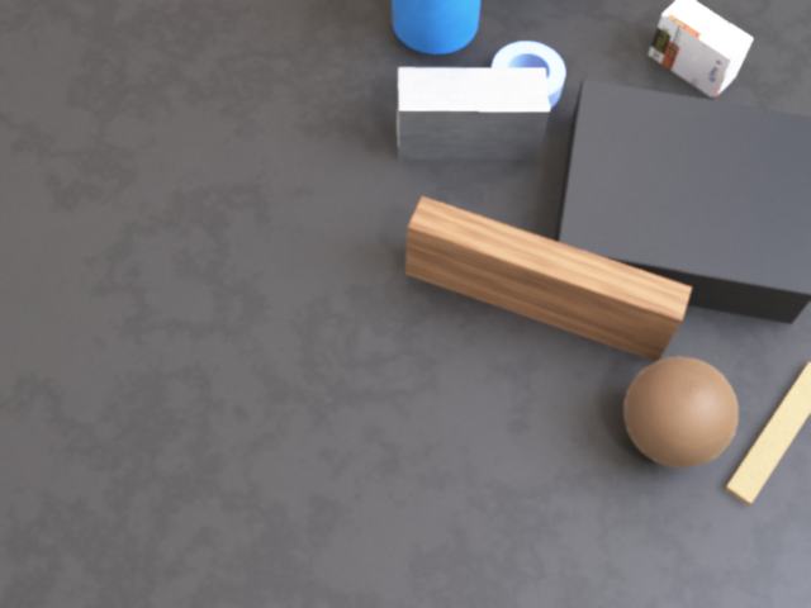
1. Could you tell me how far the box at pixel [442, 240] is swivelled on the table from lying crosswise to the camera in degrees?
About 21°
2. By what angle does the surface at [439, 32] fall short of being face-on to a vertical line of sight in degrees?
About 90°
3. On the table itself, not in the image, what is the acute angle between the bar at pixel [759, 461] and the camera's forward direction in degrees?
About 36°
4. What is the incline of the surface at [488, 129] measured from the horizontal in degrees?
About 90°
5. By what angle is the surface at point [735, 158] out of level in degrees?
About 0°
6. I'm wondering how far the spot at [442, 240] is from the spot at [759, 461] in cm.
About 23.9cm
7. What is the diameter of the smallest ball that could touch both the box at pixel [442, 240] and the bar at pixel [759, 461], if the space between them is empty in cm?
About 7.7cm
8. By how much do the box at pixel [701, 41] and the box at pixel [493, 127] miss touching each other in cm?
About 11.0cm
